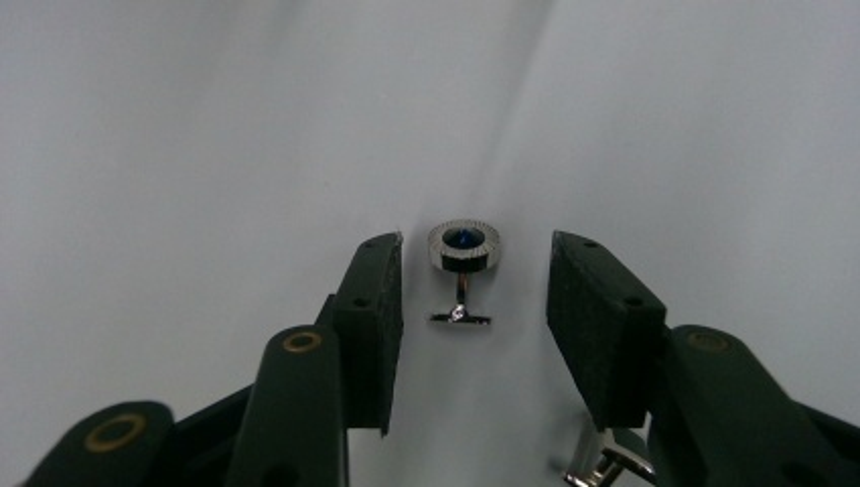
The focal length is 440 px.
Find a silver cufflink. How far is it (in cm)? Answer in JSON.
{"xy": [463, 240], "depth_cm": 11.8}
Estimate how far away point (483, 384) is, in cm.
12.0
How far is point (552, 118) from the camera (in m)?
0.123
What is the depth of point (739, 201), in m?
0.118
